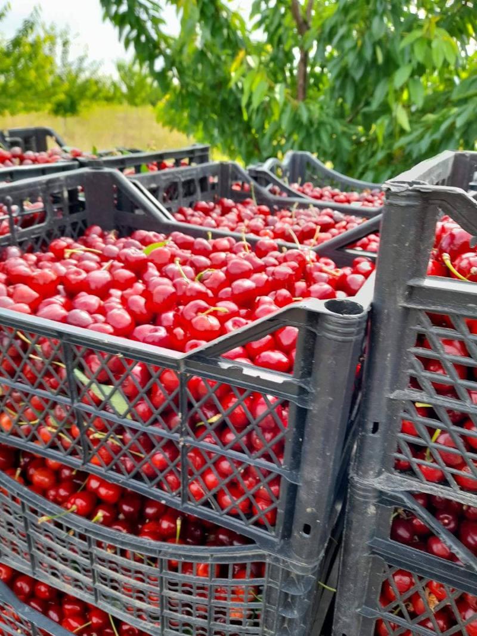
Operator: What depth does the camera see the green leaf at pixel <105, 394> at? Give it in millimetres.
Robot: 618
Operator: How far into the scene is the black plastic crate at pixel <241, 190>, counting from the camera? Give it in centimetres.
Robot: 114.8
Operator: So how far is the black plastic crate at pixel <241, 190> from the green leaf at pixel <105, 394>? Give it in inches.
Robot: 23.8
